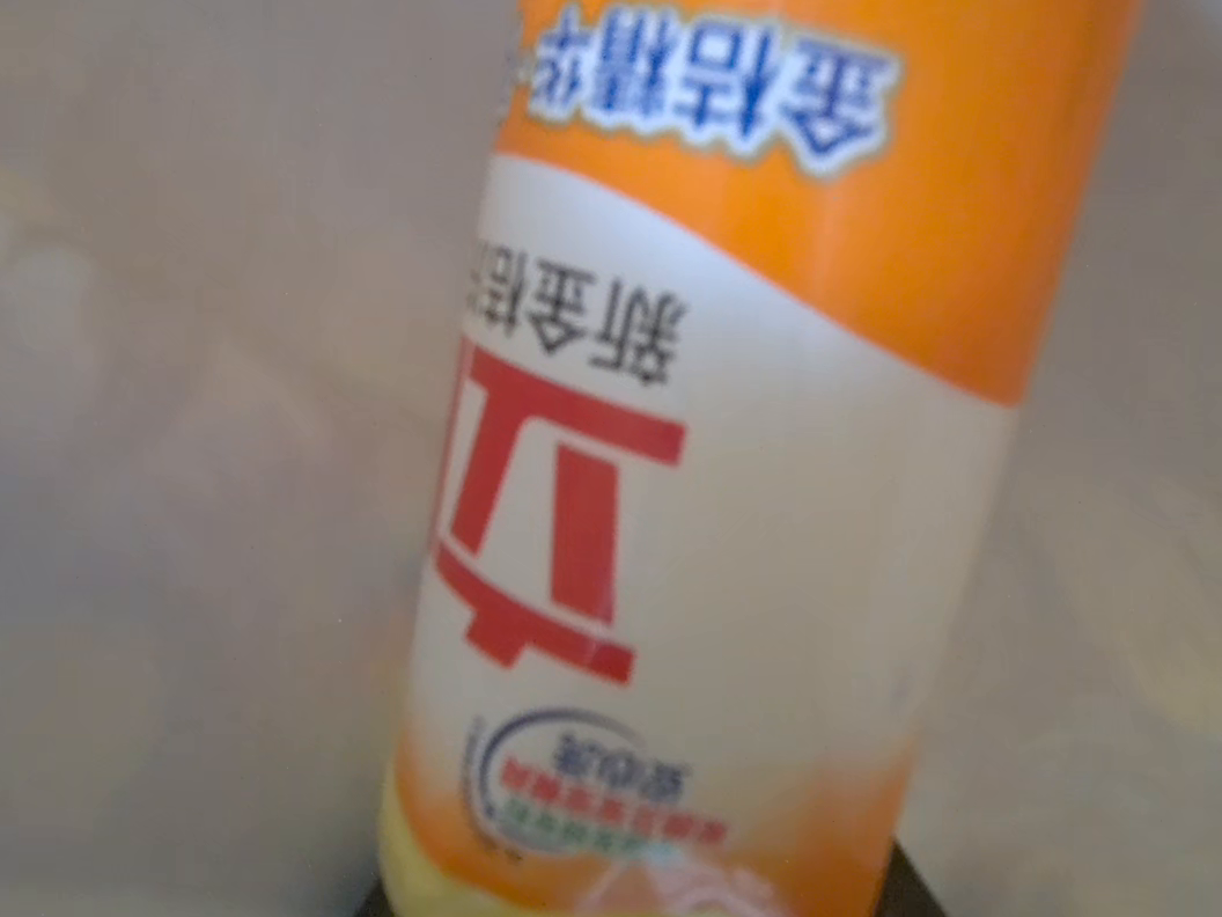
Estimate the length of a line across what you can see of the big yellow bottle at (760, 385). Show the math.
Real size ≈ 4.5 cm
Opposite edges: (464, 327), (1007, 434)
Size in the image = √((1007 - 464)² + (434 - 327)²) = 553 px
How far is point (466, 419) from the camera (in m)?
0.066
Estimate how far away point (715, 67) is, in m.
0.054
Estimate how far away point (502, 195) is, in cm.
6.4
